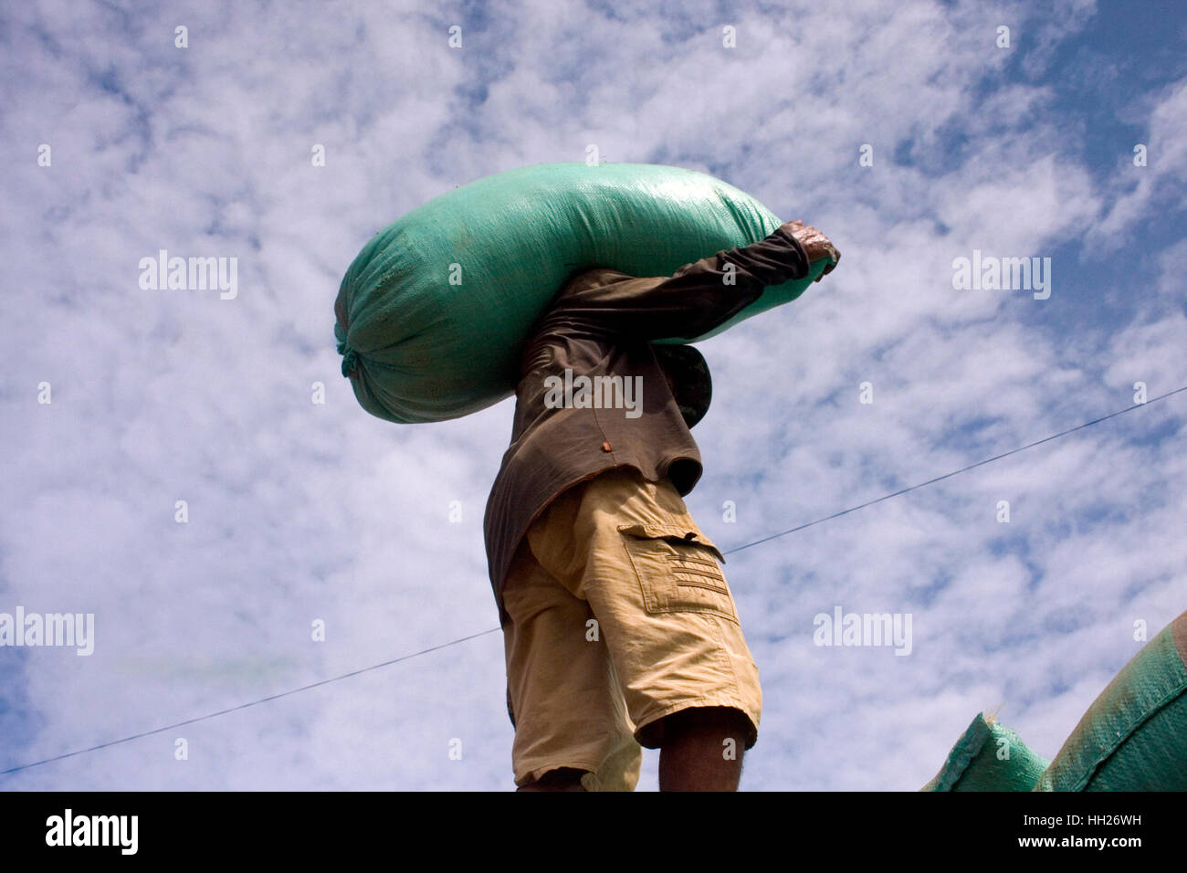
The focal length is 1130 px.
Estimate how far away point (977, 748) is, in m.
2.547
